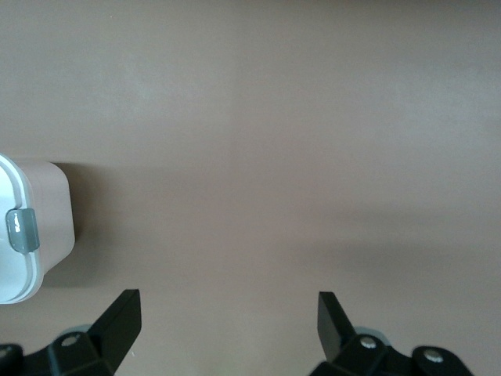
Q: Relative to the hand, does the lid at (21, 274) fall on the left or right?
A: left
Q: What's the depth to the lid at (21, 274)? [mm] A rough figure will do.
A: 451 mm
